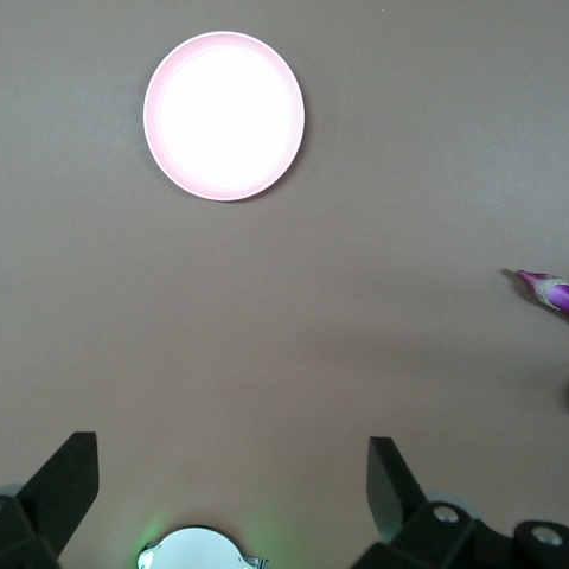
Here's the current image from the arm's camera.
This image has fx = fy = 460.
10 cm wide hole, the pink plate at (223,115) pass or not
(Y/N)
N
